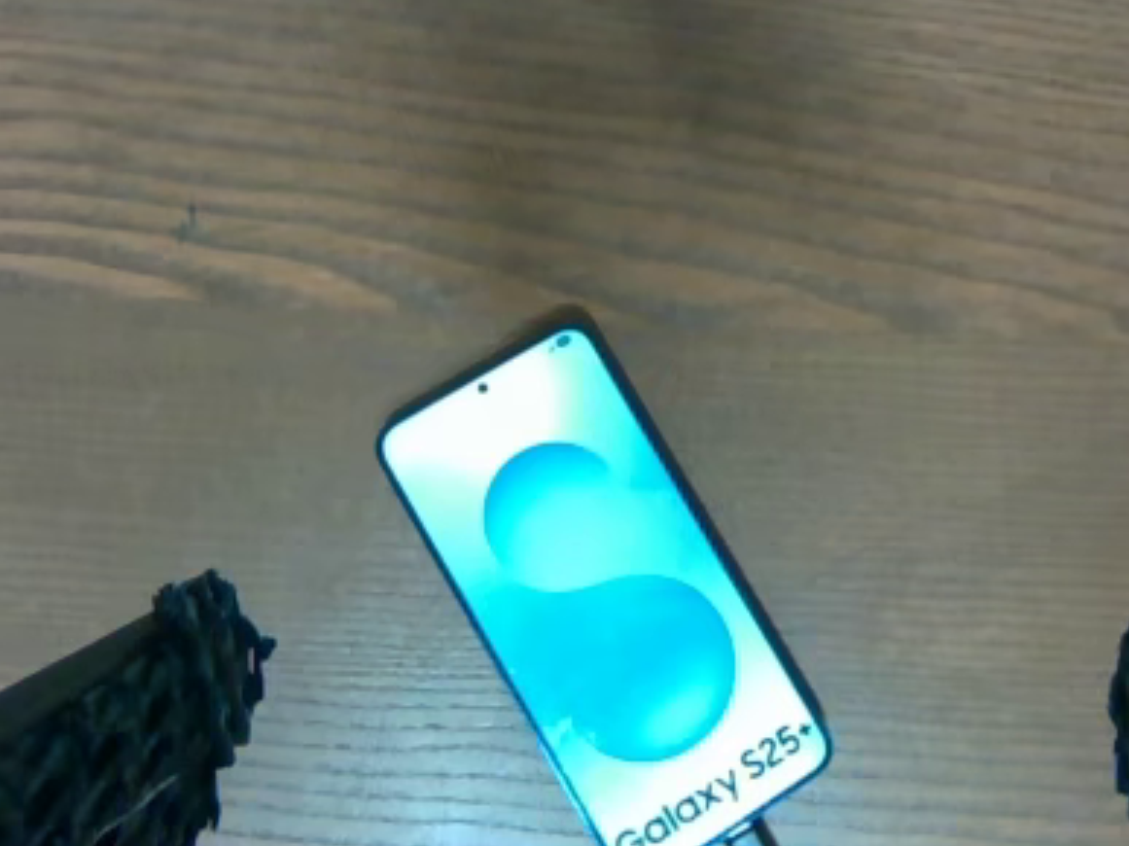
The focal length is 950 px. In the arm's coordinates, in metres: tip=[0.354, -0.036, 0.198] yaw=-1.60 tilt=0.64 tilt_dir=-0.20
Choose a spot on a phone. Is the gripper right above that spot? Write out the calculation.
Phone: at (634, 646)
Spot straight below the gripper: (599, 547)
Error right in the image ≈ 0.011 m
Error up in the image ≈ -0.029 m
Image right, in the arm's axes = (cos(yaw), sin(yaw)) = (cos(-1.60), sin(-1.60)) = (-0.029, -1.000)
Image up, in the arm's axes = (-sin(yaw), cos(yaw)) = (1.000, -0.029)
Move = error right · image right + error up · image up = 0.011 · (-0.029, -1.000) + (-0.029) · (1.000, -0.029) = (-0.029, -0.010) m
Target = tip + move = (0.354, -0.036) + (-0.029, -0.010) = (0.325, -0.046) m
Distance to move = √((-0.029)² + (-0.010)²) = 0.031 m
Lined up (within 0.02 m)? 0.031 ≥ 0.02, so no
